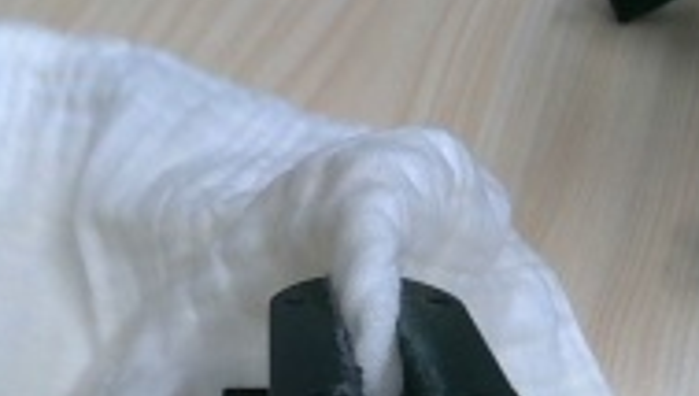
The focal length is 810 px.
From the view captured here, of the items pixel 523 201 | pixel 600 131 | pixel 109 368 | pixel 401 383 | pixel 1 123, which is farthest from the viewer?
pixel 600 131

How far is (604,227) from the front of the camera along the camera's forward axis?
0.702 feet

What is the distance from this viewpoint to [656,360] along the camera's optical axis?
19.1 cm

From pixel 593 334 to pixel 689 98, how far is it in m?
0.096

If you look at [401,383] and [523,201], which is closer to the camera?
[401,383]

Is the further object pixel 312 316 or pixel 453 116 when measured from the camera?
pixel 453 116

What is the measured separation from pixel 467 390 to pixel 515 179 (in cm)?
14.2

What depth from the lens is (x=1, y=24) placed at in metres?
0.214

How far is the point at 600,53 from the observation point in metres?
0.258

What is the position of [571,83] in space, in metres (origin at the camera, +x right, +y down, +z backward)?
(0.064, -0.033, -0.247)

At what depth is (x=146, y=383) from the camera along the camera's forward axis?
0.154 meters

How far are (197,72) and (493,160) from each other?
3.22 inches

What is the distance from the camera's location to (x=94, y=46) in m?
0.212

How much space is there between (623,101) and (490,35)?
0.144 ft

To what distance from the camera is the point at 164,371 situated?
15.5 centimetres

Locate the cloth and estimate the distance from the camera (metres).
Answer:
[116, 279], 0.171 metres

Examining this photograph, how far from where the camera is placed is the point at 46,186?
0.606ft

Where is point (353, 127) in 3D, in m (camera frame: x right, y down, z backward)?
(0.001, -0.018, -0.216)
